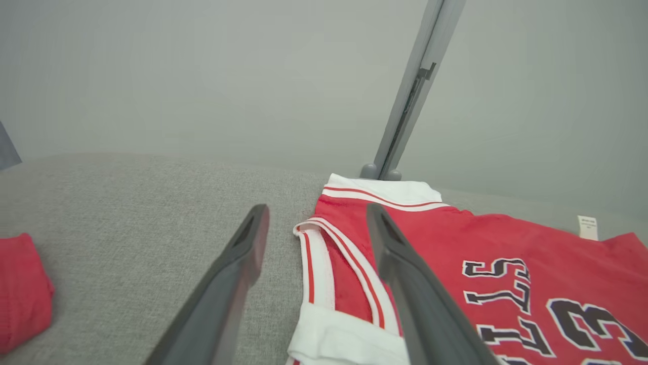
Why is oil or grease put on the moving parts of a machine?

It reduces friction between the parts, so they move smoothly and wear out more slowly.

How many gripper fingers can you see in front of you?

Two fingers.

Is the surface at (235, 175) further back in the scene than the pale wall at pixel (202, 76)? Write 1 for yes and 0 for no.

0

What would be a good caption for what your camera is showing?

A robot gripper reaches over a sports jersey laid out on a grey surface.

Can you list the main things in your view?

I can see a red jersey with white trim, another piece of red material at the left, a grey textured surface, a grey metal post, a pale wall and my gripper fingers.

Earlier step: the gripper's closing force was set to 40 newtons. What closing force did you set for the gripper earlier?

I set the closing force to 40 newtons.

